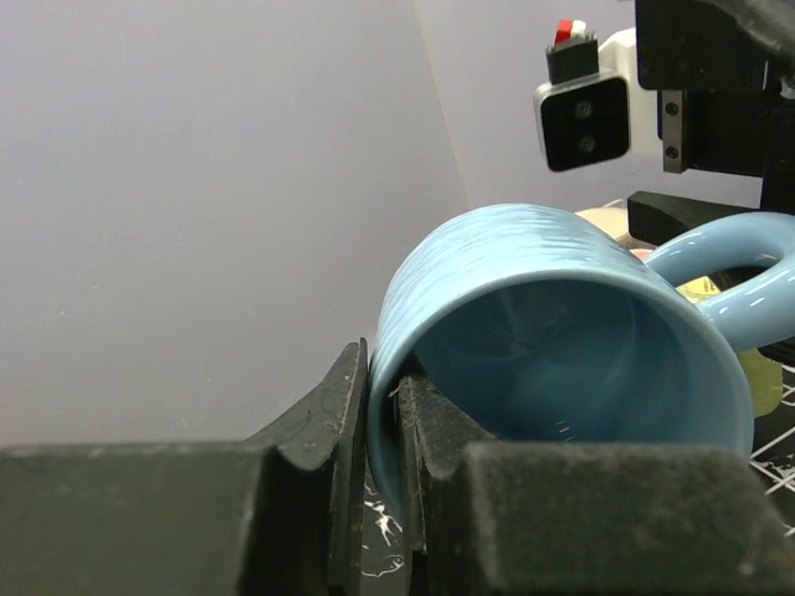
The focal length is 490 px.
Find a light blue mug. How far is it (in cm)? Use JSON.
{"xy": [555, 335], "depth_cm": 19.1}
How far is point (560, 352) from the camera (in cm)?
19.1
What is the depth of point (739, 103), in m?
0.191
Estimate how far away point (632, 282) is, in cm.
10.5
